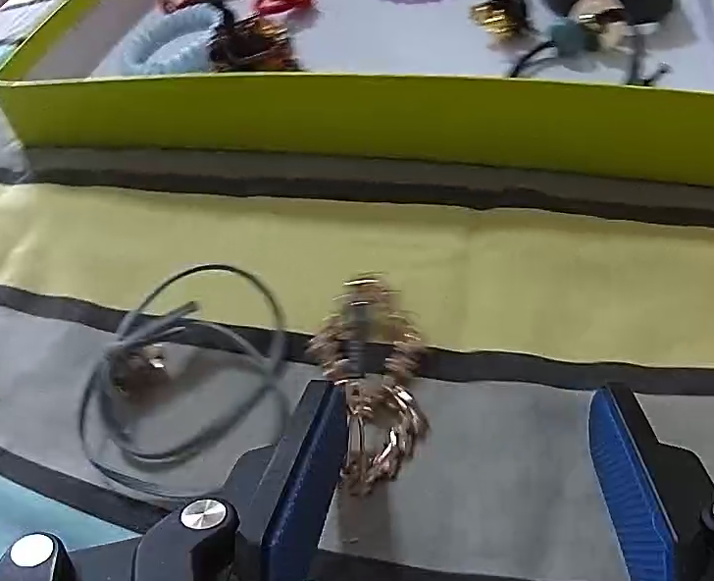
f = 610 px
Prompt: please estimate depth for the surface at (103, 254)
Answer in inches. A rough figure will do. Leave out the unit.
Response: 7

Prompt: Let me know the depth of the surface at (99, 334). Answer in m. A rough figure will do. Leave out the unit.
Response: 0.17

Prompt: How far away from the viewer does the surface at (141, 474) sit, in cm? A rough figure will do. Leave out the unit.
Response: 14

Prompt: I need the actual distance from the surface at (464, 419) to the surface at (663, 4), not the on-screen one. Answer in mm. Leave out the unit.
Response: 169

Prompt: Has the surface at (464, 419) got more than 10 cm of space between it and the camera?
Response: yes

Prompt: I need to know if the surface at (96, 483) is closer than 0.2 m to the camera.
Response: yes

